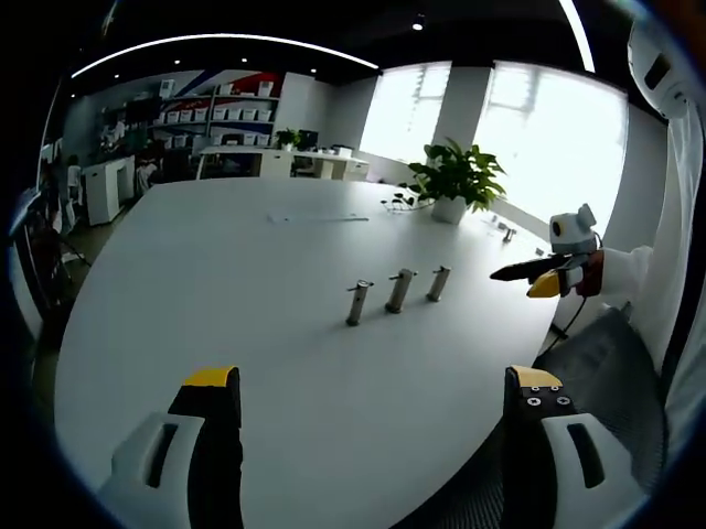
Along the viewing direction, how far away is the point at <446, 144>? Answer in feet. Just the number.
8.5

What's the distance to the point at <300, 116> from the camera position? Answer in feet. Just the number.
15.0

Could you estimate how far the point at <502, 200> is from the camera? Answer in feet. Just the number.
7.1

